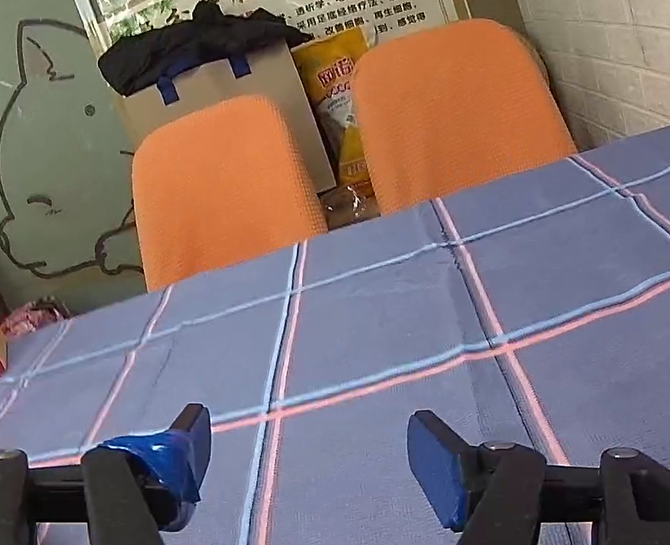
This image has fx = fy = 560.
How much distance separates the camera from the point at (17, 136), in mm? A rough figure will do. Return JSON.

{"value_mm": 1494}

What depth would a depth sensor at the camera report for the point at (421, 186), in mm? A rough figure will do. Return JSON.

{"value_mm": 987}

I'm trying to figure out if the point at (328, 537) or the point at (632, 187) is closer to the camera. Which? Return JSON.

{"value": "point at (328, 537)"}

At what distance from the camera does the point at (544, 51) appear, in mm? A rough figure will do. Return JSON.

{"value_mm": 1253}

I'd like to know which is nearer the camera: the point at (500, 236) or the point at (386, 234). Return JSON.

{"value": "point at (500, 236)"}

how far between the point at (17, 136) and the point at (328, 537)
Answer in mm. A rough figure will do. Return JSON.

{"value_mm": 1667}

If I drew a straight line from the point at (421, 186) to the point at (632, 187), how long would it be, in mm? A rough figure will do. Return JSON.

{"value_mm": 553}

